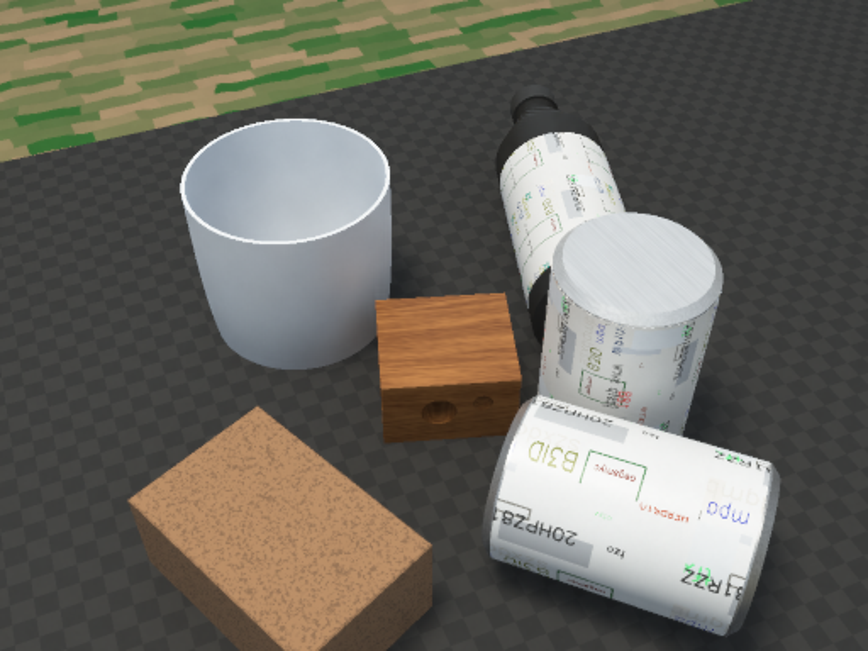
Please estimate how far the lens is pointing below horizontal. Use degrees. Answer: 45 deg
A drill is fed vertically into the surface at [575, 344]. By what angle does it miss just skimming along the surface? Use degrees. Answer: 0 deg
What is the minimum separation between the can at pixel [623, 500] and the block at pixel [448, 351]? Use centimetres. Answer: 2 cm
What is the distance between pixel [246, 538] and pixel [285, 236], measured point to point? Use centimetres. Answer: 24 cm
